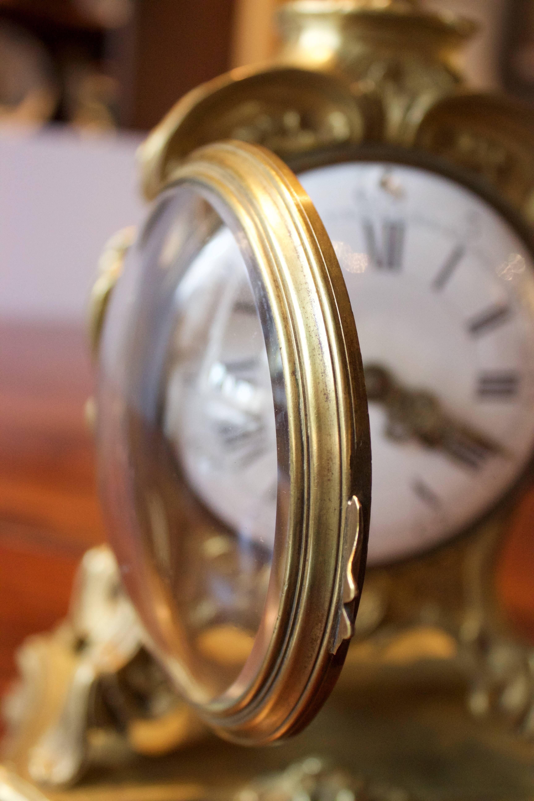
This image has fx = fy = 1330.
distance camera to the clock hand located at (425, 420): 33 cm
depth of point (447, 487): 33 cm
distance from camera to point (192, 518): 30 cm
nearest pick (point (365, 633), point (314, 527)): point (314, 527)
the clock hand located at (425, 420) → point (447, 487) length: 2 cm
